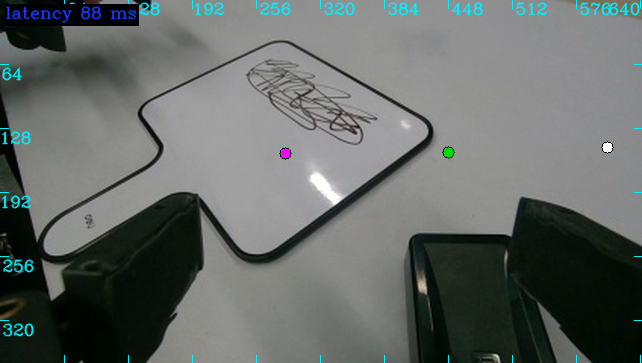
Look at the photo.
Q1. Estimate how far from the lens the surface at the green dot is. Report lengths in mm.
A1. 218

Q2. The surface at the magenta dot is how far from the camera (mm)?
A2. 232

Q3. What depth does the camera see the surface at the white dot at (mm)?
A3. 208

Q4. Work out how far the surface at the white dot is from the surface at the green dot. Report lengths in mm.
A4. 98

